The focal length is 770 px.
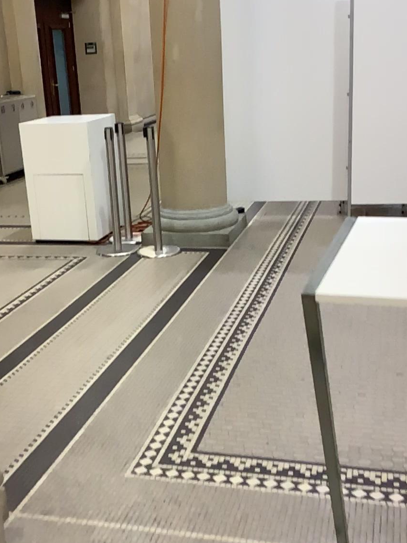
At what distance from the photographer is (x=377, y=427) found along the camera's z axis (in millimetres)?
3104

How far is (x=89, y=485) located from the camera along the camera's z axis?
9.17ft

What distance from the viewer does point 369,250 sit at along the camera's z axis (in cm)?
158

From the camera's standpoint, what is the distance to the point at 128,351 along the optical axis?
3.95m

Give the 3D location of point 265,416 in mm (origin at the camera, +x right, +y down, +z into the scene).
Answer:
(256, 604, 3225)

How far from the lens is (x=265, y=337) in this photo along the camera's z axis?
4.07 meters

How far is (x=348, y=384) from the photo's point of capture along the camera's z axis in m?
3.49

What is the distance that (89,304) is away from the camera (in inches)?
185

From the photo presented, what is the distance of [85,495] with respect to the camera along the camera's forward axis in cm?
273

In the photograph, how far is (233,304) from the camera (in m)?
4.55
